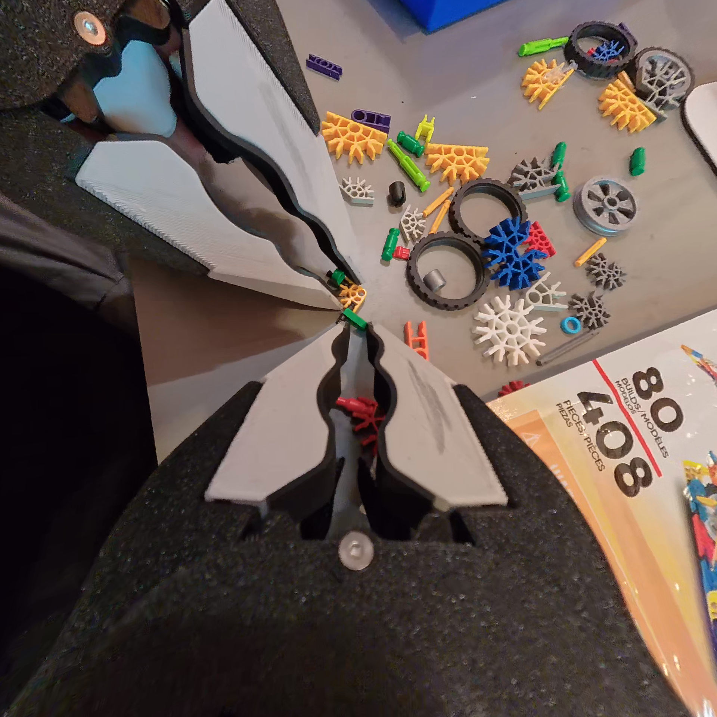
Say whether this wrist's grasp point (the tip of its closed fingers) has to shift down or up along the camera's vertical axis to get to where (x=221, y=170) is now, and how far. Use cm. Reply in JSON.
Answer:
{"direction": "up", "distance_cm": 9.1}

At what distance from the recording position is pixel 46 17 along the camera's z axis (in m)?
0.069

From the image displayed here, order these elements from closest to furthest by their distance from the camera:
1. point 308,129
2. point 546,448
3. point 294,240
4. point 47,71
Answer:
point 47,71 < point 308,129 < point 546,448 < point 294,240

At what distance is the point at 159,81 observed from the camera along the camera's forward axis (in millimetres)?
99

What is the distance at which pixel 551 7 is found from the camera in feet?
0.722

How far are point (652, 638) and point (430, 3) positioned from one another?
0.346 meters

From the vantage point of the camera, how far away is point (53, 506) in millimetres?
116

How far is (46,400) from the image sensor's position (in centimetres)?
12.8

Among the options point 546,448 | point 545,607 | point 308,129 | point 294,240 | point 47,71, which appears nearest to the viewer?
point 545,607

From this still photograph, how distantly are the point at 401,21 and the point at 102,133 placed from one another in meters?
0.222

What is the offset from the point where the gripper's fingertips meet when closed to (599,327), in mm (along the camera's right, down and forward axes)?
(133, -2, 14)

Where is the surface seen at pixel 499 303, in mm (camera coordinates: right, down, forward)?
(74, -29, 159)

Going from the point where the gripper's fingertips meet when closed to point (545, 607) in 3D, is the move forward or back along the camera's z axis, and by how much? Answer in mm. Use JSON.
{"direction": "back", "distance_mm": 107}

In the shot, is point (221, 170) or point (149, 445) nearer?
point (149, 445)

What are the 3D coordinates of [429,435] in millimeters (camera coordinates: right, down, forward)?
(18, 20, 78)

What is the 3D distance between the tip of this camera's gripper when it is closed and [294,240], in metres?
0.062

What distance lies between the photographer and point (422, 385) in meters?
0.095

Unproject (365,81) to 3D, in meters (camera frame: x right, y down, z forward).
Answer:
(0.005, -0.176, 0.191)

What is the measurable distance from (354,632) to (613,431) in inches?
6.07

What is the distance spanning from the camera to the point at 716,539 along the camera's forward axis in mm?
137

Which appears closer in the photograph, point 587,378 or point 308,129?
point 308,129

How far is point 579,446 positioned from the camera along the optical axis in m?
0.136

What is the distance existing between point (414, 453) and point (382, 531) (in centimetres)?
8.2

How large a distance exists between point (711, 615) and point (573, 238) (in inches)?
7.44

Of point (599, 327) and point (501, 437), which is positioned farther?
point (599, 327)

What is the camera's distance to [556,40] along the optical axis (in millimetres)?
207

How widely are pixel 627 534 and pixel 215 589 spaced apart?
0.164 m
